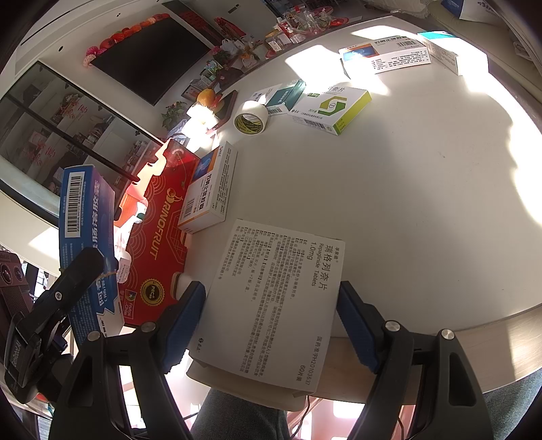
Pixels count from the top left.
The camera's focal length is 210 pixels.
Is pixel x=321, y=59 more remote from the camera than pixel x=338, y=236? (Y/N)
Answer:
Y
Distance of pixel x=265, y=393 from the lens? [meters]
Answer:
The depth is 0.089 meters.
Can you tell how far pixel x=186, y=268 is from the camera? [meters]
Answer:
Around 0.269 meters.
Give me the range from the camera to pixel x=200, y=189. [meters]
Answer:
Roughly 0.275 meters.
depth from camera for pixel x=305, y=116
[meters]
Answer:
Close to 0.221 meters.
